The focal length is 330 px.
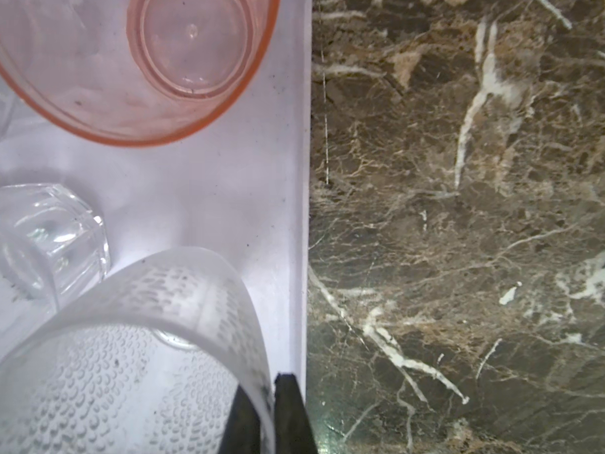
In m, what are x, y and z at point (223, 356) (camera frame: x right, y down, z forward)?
(-0.018, 0.028, 0.077)

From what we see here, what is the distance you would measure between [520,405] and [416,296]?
9.9 cm

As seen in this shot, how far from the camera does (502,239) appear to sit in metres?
0.187

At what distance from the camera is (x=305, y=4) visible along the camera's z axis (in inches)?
5.42

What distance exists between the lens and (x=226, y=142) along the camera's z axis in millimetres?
154

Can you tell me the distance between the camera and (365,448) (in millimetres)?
226

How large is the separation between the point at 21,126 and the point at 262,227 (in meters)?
0.124

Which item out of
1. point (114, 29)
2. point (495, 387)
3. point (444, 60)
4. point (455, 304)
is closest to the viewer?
point (114, 29)

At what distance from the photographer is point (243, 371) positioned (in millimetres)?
79

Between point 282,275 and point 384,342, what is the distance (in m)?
0.072

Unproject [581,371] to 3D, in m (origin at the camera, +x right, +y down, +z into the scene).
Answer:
(0.161, 0.078, 0.218)

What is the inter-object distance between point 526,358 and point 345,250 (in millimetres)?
125

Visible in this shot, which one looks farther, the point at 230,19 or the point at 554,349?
the point at 554,349

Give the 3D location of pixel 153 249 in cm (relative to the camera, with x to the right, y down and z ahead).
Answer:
(-7.8, 1.1, 16.8)

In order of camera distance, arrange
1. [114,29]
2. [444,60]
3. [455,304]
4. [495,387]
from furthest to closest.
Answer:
[495,387], [455,304], [444,60], [114,29]

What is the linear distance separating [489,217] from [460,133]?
0.045 m

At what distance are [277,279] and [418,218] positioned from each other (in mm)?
78

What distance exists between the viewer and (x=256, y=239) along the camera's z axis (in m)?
0.171

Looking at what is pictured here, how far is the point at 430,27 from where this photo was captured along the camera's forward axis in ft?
0.493

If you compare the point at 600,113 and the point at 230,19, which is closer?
the point at 230,19

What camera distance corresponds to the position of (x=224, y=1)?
0.135 m

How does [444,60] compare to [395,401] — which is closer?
[444,60]

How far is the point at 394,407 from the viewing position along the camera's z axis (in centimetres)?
21.7
